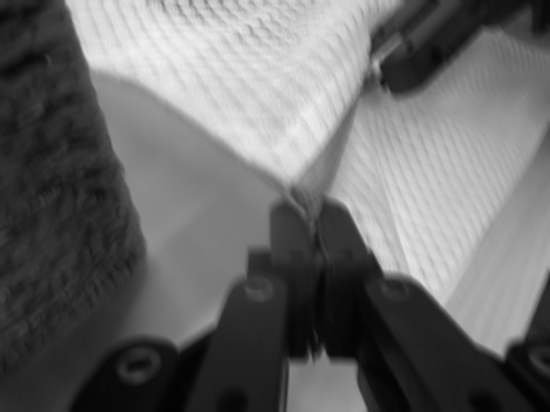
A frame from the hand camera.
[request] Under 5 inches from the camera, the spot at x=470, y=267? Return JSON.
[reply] {"estimate": false}
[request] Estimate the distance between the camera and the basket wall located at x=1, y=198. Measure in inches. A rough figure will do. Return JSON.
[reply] {"estimate_in": 3}
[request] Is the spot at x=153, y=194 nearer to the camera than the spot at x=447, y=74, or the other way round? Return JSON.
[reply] {"estimate": "spot at x=153, y=194"}
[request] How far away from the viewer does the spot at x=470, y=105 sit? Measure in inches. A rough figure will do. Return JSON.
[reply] {"estimate_in": 9}
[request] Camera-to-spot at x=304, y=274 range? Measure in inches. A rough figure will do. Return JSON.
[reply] {"estimate_in": 3}
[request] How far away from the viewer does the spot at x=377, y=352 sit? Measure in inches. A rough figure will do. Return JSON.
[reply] {"estimate_in": 3}
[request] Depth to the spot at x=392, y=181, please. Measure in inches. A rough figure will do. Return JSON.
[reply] {"estimate_in": 7}
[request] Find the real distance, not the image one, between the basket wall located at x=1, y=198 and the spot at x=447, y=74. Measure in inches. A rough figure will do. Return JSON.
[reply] {"estimate_in": 9}
